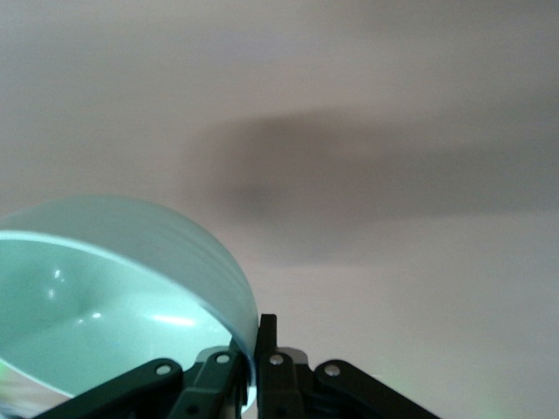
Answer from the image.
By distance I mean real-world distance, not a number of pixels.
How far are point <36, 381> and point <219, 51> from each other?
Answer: 7.9in.
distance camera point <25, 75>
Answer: 9.4in.
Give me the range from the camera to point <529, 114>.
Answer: 7.7in.
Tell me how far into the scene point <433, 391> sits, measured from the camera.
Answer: 16.0in.
